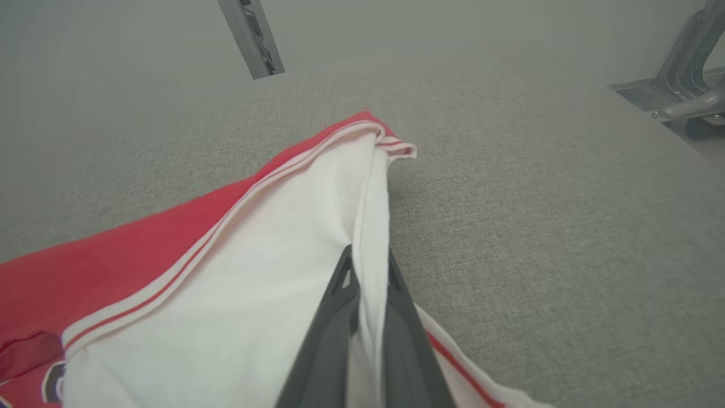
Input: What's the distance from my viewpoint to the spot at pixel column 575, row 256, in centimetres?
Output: Roughly 13.4 centimetres.
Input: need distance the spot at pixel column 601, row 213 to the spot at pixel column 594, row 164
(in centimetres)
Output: Around 4.0 centimetres.
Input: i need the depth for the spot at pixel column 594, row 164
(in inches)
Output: Around 6.6 inches.
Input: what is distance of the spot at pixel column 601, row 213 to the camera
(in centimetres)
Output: Estimated at 14.7 centimetres.
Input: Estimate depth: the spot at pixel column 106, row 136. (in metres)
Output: The spot at pixel column 106, row 136 sits about 0.279 metres away.
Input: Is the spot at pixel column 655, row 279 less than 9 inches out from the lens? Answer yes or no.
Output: yes
